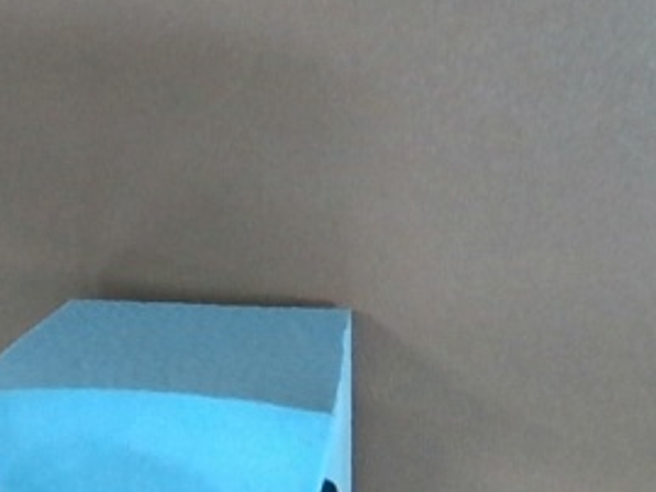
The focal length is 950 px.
Give me the depth of the light blue block @ [167, 403]. Roughly is fine. Looking through the camera, the light blue block @ [167, 403] is about 132 mm away.
How distant is the spot at pixel [625, 47] from the light blue block @ [167, 403]? Roughly is fine. Measured point to point, the light blue block @ [167, 403] and the spot at pixel [625, 47] are 114 mm apart.
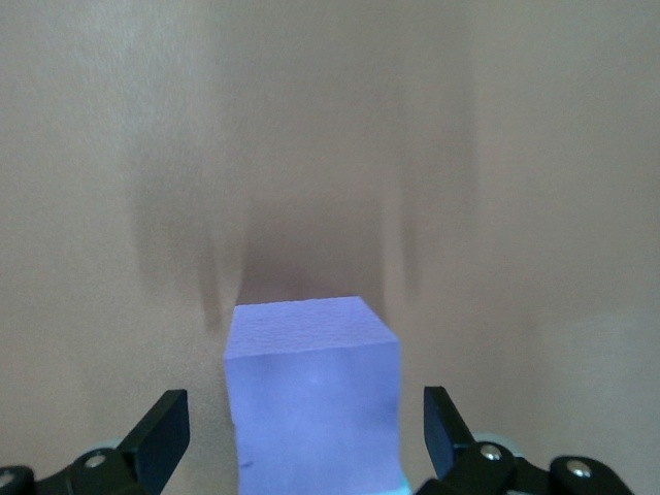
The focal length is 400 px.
Give me the depth of the purple block @ [309, 398]. Roughly is fine. Looking through the camera, the purple block @ [309, 398] is about 130 mm away.
How distant is the spot at pixel [494, 345] from the spot at pixel [457, 21]? Roughly is fine. Measured point to point, the spot at pixel [457, 21] and the spot at pixel [494, 345] are 163 mm apart.
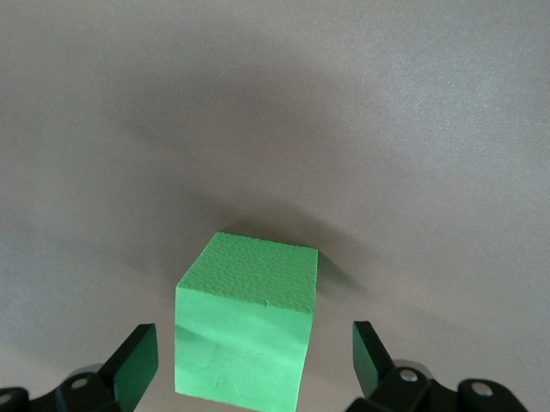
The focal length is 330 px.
Give me the depth of the spot at pixel [67, 352]. Roughly is fine. Looking through the camera, the spot at pixel [67, 352] is about 243 mm away.
How distant is the green block @ [247, 330] from the spot at pixel [3, 109]? Roughly is fine. Measured point to point, the spot at pixel [3, 109] and the green block @ [247, 330] are 184 mm apart.
